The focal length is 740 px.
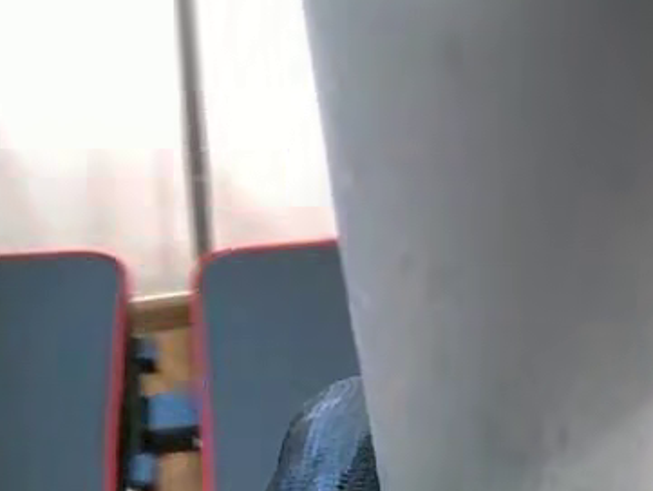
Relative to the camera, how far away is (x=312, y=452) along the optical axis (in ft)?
0.232

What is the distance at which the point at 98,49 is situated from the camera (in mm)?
852

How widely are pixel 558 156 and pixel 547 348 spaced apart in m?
0.013

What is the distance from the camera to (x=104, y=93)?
0.884 m

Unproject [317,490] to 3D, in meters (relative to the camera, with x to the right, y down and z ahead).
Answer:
(-0.001, 0.022, 0.066)

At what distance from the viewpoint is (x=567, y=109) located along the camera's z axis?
0.042 m

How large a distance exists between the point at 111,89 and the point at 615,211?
897mm

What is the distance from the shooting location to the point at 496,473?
5.6cm

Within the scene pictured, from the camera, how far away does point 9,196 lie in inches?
37.27

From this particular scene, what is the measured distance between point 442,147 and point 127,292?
63.9cm

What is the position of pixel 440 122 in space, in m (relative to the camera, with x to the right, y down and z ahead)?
(0.007, -0.007, 0.045)

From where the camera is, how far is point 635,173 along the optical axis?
0.042 meters

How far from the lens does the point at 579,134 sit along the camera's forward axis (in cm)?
4.3

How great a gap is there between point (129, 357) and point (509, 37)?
0.597 metres

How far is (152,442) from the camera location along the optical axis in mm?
560

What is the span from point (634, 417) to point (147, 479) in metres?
0.510

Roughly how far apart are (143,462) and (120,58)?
503 millimetres

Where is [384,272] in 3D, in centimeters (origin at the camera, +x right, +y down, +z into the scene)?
(0.4, 0.2, 5.3)
